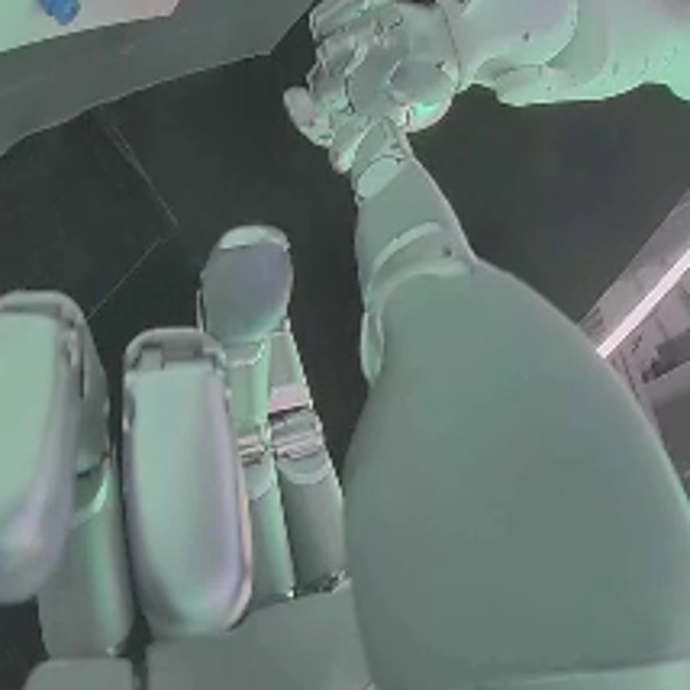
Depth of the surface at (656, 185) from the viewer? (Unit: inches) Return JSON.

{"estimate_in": 47.1}

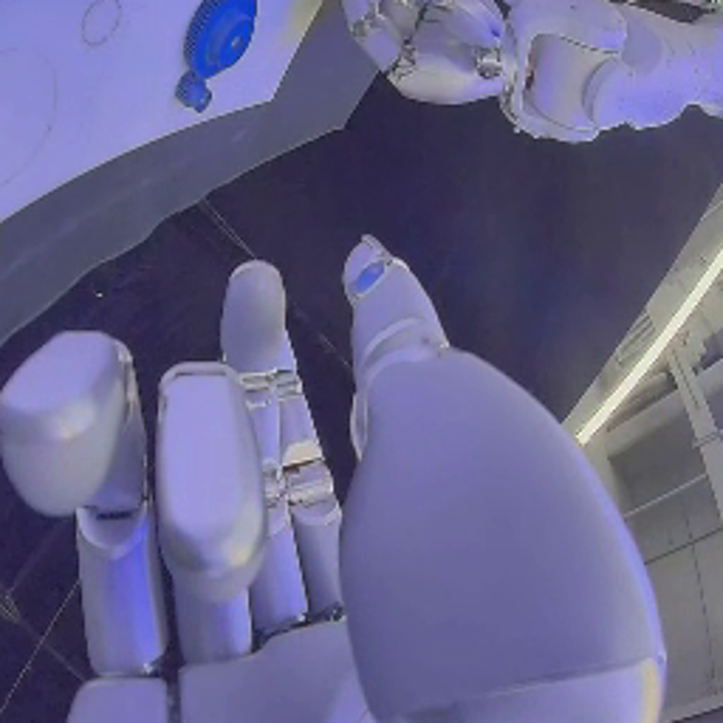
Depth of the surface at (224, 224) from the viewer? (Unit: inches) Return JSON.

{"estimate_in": 42.7}

